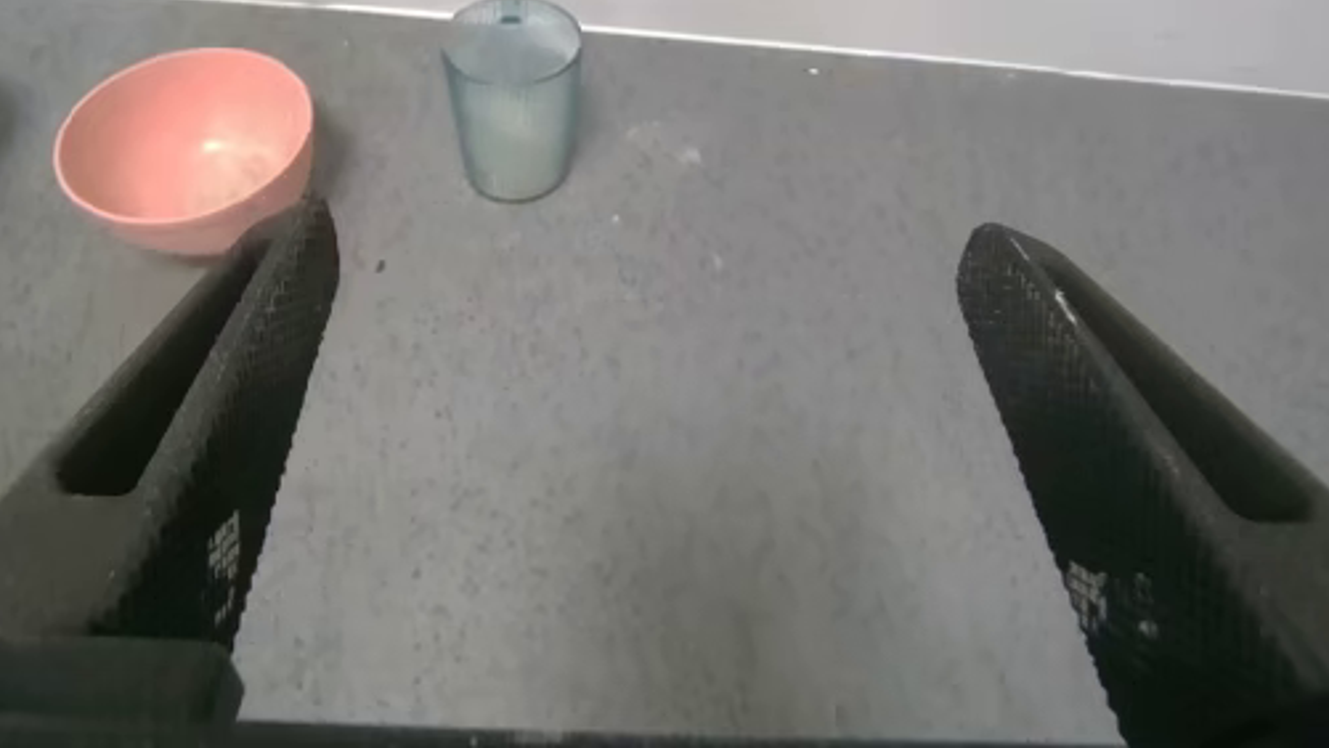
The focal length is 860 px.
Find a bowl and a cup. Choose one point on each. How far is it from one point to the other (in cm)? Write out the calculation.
Bowl: at (187, 149), depth ≈ 56.4 cm
Cup: at (515, 96), depth ≈ 49.2 cm
Offset in the image plane ≈ 22.2 cm
Depth offset = 56.4 - 49.2 = 7.2 cm
Total distance = √(offset in the image plane² + depth offset²) = √(22.2² + 7.2²) = 23.3 cm
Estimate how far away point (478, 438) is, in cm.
47.0
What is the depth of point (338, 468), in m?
0.46
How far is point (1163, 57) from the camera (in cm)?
65.8
